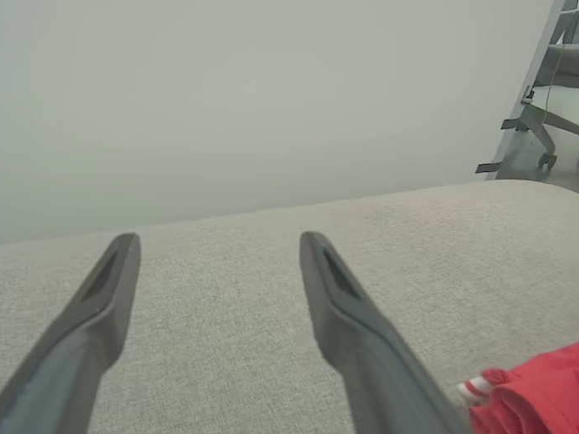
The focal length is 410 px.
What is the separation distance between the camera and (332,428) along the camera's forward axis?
0.23 m

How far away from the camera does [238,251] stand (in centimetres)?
37.5

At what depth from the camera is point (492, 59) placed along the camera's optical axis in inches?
31.03

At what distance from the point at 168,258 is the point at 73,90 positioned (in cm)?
31.5

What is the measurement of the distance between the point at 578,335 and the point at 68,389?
378 millimetres

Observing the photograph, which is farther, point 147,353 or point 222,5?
point 222,5

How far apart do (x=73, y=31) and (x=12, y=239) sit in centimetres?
32.4

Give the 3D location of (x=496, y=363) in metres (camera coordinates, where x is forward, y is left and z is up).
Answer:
(0.298, -0.134, -0.098)

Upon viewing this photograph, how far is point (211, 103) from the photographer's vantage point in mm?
596

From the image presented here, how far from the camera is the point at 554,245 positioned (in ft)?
1.55

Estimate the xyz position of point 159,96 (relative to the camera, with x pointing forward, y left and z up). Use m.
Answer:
(0.556, 0.184, 0.173)

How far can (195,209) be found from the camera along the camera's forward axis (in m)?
0.67

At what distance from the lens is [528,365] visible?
0.25m

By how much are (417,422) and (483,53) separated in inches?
32.75

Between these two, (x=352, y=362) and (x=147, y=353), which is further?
(x=147, y=353)

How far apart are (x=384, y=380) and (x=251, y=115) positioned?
0.60 metres

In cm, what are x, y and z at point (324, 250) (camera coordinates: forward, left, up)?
(10.3, -0.8, -0.8)

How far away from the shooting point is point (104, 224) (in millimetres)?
612

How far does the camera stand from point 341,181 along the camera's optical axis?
78.2cm

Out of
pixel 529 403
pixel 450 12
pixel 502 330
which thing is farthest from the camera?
pixel 450 12

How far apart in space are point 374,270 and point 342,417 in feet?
0.51

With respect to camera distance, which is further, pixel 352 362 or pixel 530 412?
pixel 530 412

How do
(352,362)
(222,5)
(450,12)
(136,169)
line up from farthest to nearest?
(450,12) → (136,169) → (222,5) → (352,362)
